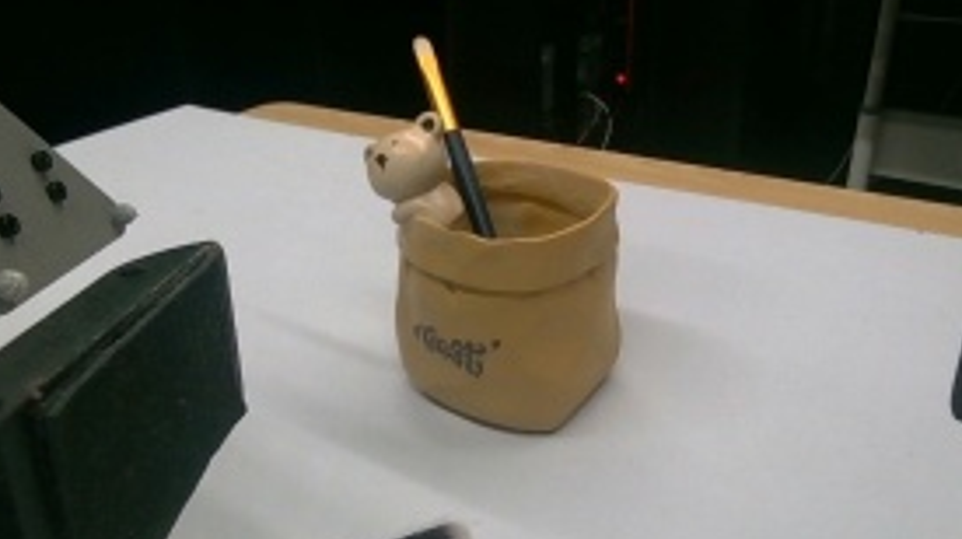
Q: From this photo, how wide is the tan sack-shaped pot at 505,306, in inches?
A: 3.1 inches
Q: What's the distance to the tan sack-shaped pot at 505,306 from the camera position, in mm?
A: 245 millimeters
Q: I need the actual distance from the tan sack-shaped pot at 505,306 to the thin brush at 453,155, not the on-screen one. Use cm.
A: 6.1 centimeters
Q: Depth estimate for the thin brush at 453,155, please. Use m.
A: 0.271 meters
